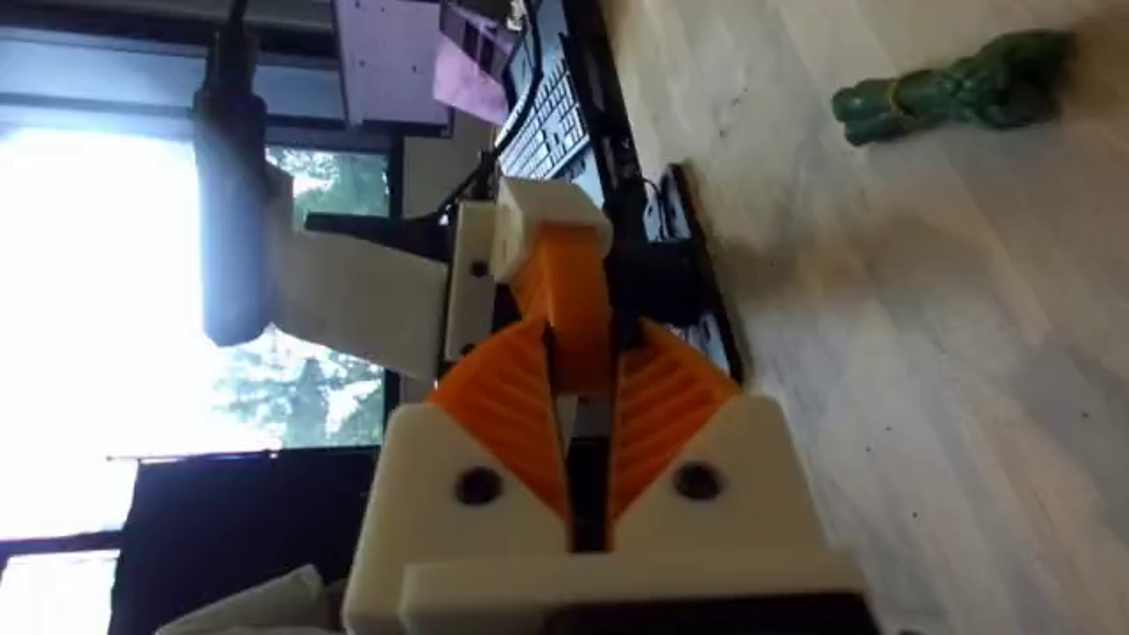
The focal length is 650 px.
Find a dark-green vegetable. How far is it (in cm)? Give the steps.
Location: (955, 89)
Opposite edges: (835, 116), (1066, 70)
Span in the image = sqrt((1066 - 835)**2 + (116 - 70)**2) = 236 px
Physical span ~ 9.2 cm
Distance from the camera = focal length * physical span / span in the image = 650 * 9.2 / 236 = 25.3 cm
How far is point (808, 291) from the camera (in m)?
0.366
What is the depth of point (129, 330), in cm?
253.9
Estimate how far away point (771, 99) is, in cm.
41.2
